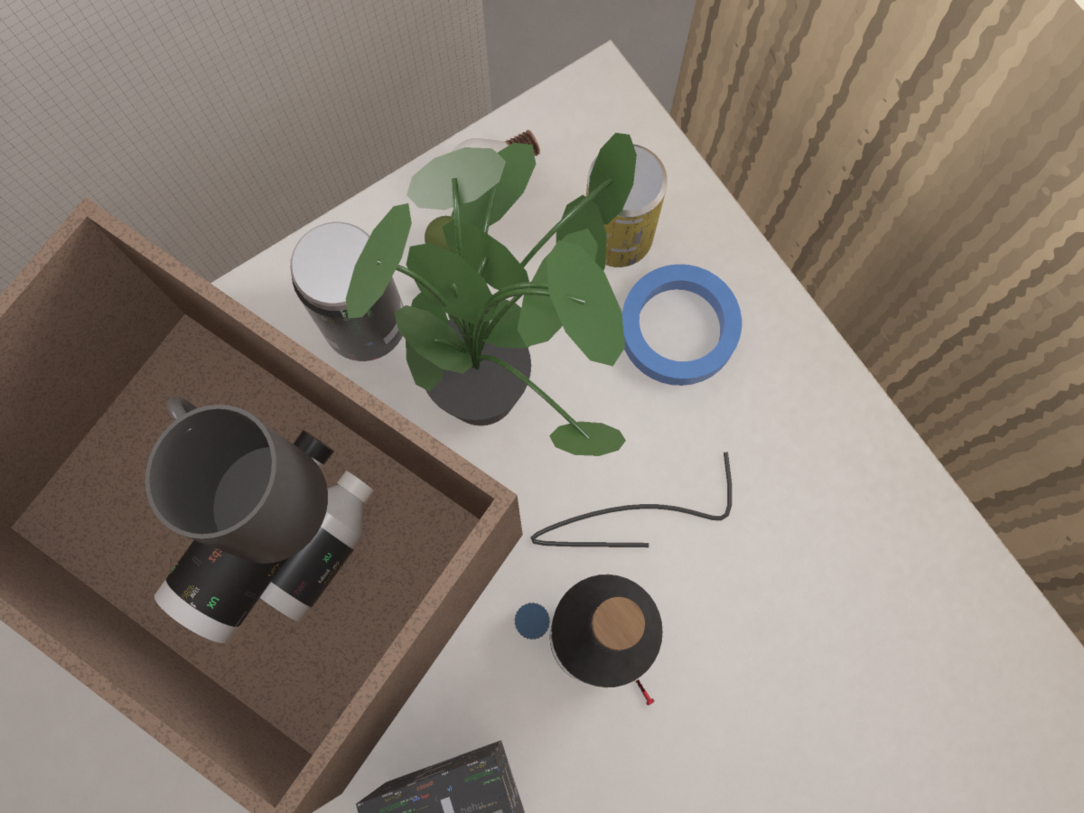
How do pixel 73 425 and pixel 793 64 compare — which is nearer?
pixel 73 425

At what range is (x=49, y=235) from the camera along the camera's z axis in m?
1.250

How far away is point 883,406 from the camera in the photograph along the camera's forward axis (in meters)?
0.960

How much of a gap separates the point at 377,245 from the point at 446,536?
0.328 metres

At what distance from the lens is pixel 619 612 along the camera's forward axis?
62.1 cm

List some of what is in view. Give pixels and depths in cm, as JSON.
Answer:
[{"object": "mug", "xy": [230, 481], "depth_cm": 81.1}]

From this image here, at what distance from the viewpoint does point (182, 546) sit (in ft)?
3.041

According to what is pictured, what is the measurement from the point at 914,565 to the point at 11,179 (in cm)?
98.2

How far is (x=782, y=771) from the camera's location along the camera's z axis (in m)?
0.886

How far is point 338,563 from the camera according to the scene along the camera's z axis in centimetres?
88.4

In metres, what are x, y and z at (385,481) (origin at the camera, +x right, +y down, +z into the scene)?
(-0.138, 0.066, 0.941)

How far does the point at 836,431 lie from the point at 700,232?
8.75 inches

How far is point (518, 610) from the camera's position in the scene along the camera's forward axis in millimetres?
892

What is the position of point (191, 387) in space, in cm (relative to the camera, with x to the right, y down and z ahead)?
(-31.5, -1.7, 96.1)

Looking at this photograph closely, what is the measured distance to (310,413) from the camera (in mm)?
955

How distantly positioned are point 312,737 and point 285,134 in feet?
2.601

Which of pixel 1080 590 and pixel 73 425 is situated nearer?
pixel 73 425

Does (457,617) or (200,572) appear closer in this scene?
(200,572)
